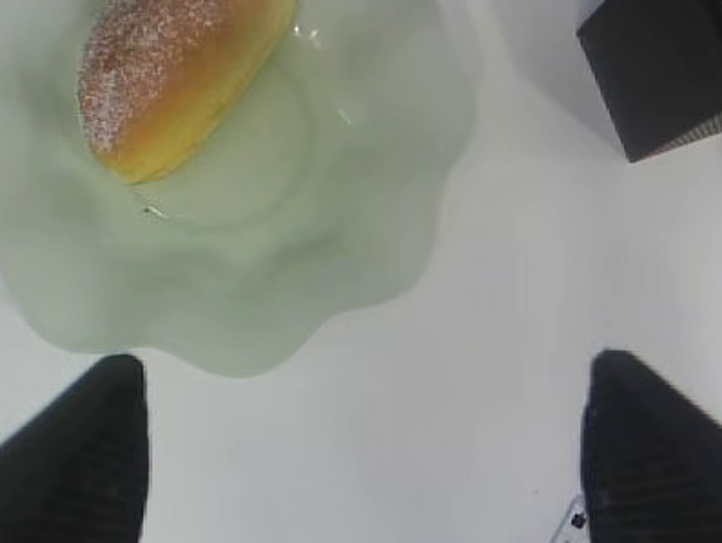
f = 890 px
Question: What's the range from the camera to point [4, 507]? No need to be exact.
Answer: Approx. 8 centimetres.

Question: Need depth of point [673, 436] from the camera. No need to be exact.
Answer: Approx. 10 centimetres.

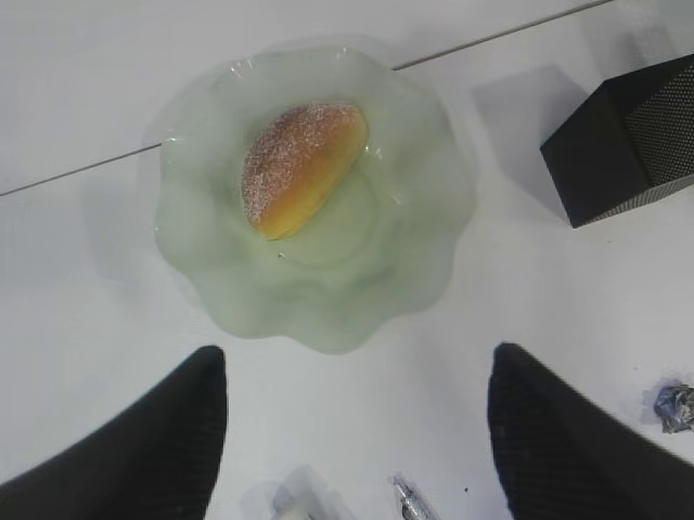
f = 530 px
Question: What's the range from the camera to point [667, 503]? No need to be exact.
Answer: Approx. 6 centimetres.

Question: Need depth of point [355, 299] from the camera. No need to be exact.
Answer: Approx. 39 centimetres.

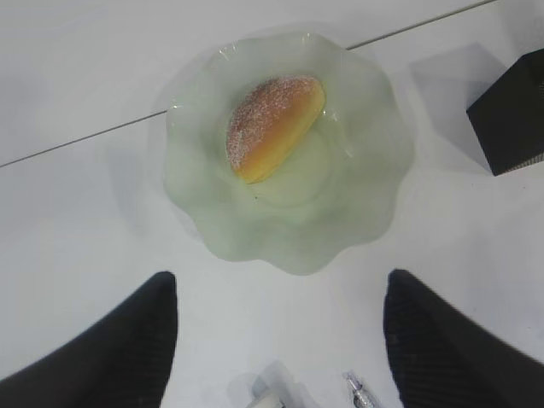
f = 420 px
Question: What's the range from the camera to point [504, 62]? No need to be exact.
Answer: Approx. 42 centimetres.

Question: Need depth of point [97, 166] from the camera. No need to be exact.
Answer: Approx. 43 centimetres.

